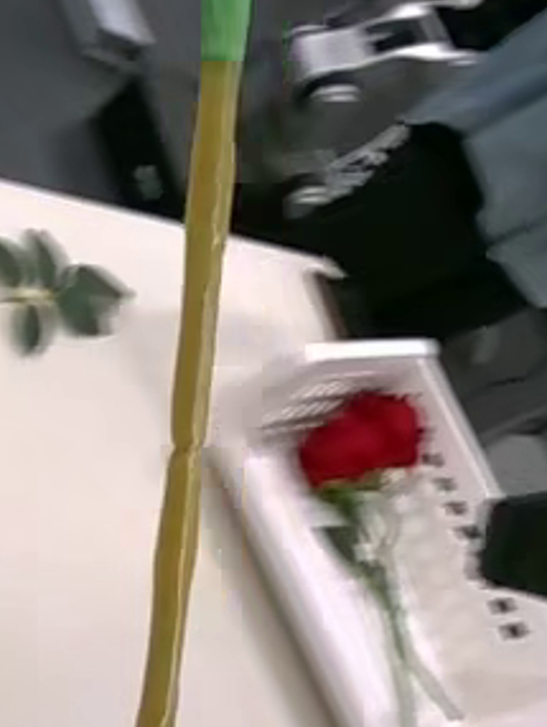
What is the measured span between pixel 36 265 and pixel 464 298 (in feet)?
3.232

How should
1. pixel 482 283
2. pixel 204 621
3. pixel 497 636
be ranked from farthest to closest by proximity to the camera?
1. pixel 482 283
2. pixel 497 636
3. pixel 204 621

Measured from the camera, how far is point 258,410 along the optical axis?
81.0 centimetres

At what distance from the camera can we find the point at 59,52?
101.92 inches

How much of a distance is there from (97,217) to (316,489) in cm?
30.3

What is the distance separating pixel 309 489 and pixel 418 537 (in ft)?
0.474

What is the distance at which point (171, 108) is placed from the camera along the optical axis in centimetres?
252.0

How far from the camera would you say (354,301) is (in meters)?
1.201

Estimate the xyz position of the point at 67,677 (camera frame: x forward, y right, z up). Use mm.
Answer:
(571, -122, -187)

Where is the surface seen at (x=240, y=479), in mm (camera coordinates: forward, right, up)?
(773, -26, -91)

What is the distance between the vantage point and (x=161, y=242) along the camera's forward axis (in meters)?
0.927

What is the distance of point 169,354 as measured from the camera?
83.9cm

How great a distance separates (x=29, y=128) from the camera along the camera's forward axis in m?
2.301

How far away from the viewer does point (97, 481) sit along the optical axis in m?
0.684

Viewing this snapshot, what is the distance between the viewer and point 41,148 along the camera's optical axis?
90.51 inches

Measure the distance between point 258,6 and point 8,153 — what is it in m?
1.925

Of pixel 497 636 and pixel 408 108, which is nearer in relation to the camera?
pixel 497 636

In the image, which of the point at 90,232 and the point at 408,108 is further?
the point at 408,108

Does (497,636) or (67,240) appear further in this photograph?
(497,636)

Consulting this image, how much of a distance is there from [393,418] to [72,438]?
1.077ft

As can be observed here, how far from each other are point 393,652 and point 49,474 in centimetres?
37.9

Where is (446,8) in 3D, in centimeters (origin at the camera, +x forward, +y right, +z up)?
(235.2, 37.4, 77.9)

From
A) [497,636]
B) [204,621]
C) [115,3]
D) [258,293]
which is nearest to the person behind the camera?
[204,621]
